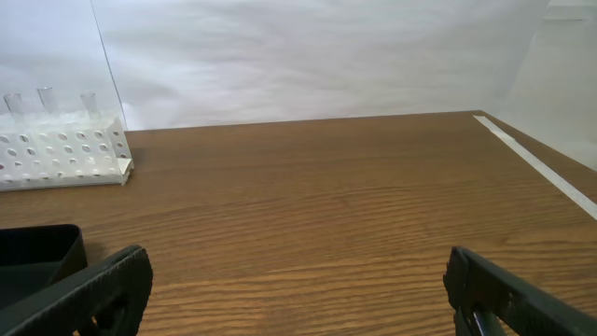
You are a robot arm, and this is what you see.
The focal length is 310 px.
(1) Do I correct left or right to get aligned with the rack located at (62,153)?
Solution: left
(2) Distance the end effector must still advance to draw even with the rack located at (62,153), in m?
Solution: 0.260 meters
